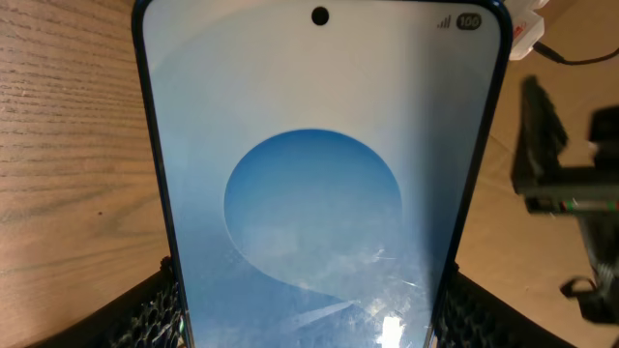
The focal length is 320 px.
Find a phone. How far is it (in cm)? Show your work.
Pixel: (321, 100)
Edges: (158, 174), (476, 174)
Size in pixels = 476 − 158 = 318 px
Real size ≈ 7.3 cm
Distance = focal length × real size / size in pixels = 320 × 7.3 / 318 = 7.3 cm
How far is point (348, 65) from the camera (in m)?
0.064
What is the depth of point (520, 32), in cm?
35.9
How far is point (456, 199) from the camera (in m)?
0.073
